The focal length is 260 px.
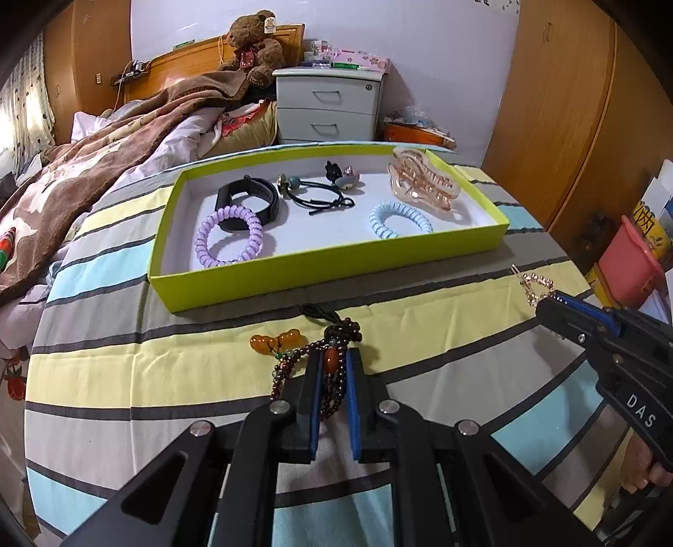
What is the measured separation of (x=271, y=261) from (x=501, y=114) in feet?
4.72

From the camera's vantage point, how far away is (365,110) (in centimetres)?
77.9

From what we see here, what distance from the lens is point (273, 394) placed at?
0.12 m

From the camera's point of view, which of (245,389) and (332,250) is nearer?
(245,389)

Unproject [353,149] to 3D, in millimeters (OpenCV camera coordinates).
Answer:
(23, -152, 251)

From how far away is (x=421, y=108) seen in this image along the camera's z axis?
3.446ft

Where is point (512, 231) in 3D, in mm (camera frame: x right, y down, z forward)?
(201, -65, 234)

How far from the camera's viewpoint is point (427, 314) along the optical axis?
0.16 meters

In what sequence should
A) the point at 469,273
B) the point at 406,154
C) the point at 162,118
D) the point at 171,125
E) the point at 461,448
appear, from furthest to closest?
1. the point at 162,118
2. the point at 171,125
3. the point at 406,154
4. the point at 469,273
5. the point at 461,448

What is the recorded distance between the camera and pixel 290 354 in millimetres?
134

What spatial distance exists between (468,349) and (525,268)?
126mm

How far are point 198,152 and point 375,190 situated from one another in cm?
61.7

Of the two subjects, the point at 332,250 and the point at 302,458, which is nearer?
the point at 302,458

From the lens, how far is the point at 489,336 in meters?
0.15

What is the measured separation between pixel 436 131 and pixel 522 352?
1.28m

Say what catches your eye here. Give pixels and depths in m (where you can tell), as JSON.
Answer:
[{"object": "dark bead necklace", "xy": [336, 336]}, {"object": "amber pendant", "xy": [277, 343], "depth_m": 0.138}, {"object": "striped bed", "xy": [125, 378], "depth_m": 0.115}]

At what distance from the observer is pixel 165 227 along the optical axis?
0.16 m

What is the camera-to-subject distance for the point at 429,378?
13.4 cm
